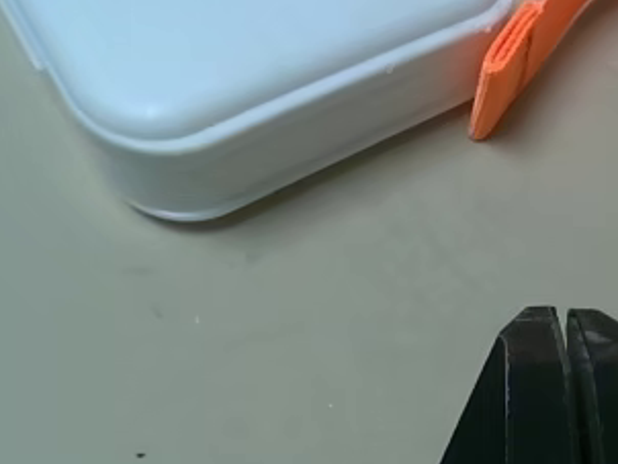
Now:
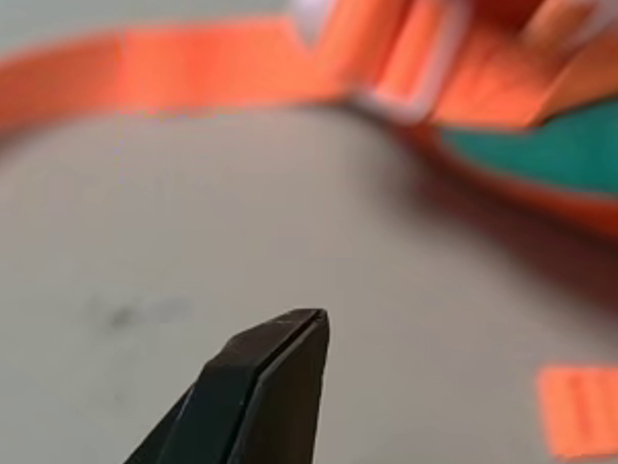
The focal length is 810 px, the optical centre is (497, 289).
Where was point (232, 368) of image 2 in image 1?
on the gripper
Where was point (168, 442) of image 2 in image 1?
on the gripper
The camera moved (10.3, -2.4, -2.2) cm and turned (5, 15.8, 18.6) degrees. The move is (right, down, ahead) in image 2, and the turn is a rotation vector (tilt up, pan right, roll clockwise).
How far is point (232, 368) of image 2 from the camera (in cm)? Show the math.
Match in image 1: it moves with the camera, so can't triangulate
Depth ≈ 10.3 cm
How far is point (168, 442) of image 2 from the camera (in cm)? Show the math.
Match in image 1: it moves with the camera, so can't triangulate
Depth ≈ 9.2 cm
